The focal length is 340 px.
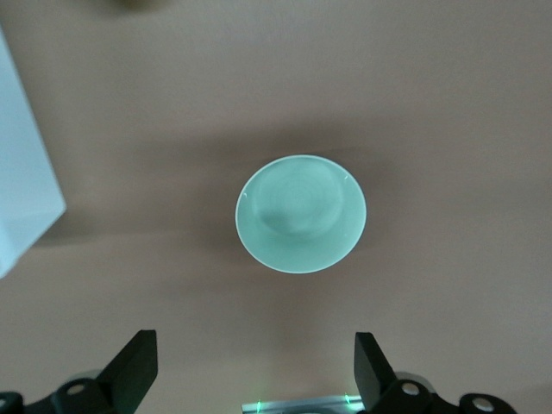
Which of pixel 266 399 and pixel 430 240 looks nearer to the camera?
pixel 430 240

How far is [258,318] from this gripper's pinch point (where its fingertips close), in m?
0.266

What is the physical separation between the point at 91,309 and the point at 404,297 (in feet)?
1.261

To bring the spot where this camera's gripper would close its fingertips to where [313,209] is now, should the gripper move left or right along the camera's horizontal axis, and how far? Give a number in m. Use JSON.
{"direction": "right", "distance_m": 0.047}

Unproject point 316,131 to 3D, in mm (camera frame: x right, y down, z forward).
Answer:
(35, -75, 316)

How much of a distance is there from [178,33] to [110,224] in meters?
0.204

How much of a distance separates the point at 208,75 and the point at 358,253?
0.796 ft

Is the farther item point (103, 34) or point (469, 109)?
point (469, 109)

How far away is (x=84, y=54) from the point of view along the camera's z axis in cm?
28.0

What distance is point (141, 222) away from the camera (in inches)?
13.97

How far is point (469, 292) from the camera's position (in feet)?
1.349

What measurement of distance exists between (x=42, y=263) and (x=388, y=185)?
0.390 meters

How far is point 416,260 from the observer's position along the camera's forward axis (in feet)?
1.271

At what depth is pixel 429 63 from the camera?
0.291 m

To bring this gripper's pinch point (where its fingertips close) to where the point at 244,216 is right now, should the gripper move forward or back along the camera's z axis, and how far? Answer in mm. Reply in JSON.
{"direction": "forward", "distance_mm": 173}

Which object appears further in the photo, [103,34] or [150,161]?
[150,161]

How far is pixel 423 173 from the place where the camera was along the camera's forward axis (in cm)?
33.9

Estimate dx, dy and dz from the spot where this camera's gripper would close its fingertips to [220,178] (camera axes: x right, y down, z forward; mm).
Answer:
(-48, -94, 171)

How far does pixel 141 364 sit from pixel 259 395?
0.408 meters

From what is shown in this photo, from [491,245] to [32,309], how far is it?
0.549 meters

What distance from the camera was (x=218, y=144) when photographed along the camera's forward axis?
1.046 feet

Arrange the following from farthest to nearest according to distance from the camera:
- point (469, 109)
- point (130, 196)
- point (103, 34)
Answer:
point (130, 196), point (469, 109), point (103, 34)

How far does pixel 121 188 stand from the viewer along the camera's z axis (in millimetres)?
336

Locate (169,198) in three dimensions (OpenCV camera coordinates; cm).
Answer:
(-11.2, -1.2, 34.3)

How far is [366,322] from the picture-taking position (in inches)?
16.85

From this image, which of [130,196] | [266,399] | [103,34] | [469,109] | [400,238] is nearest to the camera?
[103,34]

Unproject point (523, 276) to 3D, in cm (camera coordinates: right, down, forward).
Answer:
(29.8, 8.0, 40.3)
